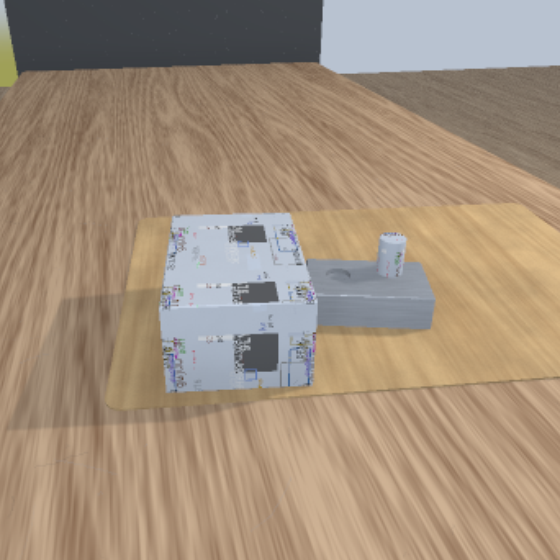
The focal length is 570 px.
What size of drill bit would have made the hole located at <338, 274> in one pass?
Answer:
approx. 0.017 m
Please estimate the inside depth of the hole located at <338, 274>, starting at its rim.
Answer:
approx. 0.004 m
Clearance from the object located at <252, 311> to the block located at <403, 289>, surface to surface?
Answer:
approx. 0.006 m
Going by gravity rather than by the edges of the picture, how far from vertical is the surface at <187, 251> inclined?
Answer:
approx. 90°
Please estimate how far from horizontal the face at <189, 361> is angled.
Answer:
approx. 90°
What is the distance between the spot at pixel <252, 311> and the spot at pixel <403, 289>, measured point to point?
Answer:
approx. 0.125 m
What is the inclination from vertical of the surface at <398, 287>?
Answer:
approx. 90°
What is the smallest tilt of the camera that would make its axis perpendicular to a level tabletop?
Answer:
approx. 60°
